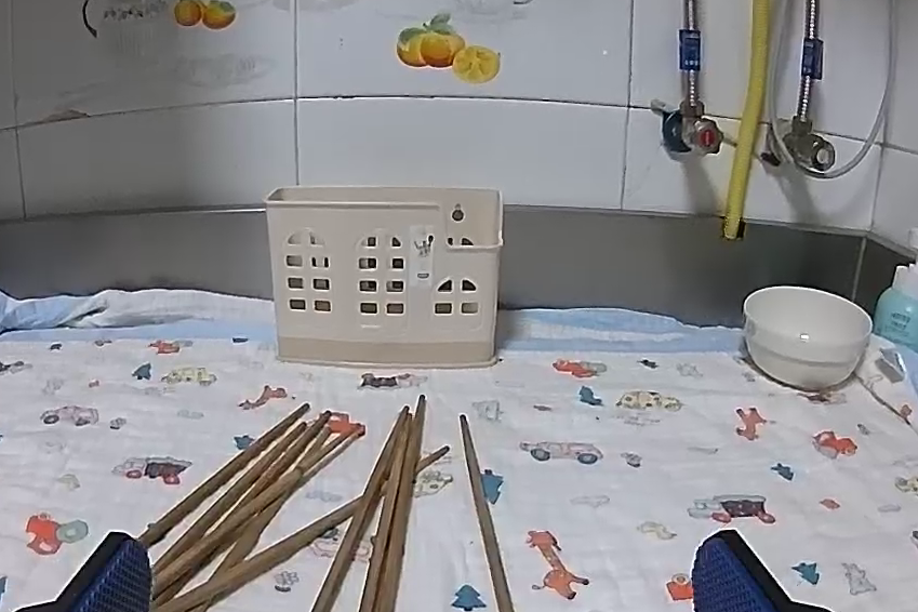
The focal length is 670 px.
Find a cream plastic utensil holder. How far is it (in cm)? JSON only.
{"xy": [384, 277], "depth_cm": 54.1}
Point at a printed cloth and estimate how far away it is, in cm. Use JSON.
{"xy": [630, 443], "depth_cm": 45.8}
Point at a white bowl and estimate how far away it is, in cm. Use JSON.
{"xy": [823, 355], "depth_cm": 49.7}
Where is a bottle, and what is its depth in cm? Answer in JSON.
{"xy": [906, 316], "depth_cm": 50.0}
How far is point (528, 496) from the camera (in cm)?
40.2
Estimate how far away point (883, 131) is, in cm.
59.5
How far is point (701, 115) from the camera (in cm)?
58.1
